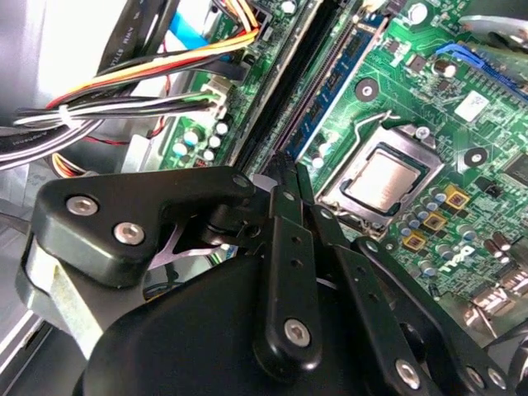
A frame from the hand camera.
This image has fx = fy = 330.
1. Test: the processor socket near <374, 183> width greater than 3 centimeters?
Yes.
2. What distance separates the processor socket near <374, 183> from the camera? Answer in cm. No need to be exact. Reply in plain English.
The processor socket near <374, 183> is at a depth of 19 centimeters.
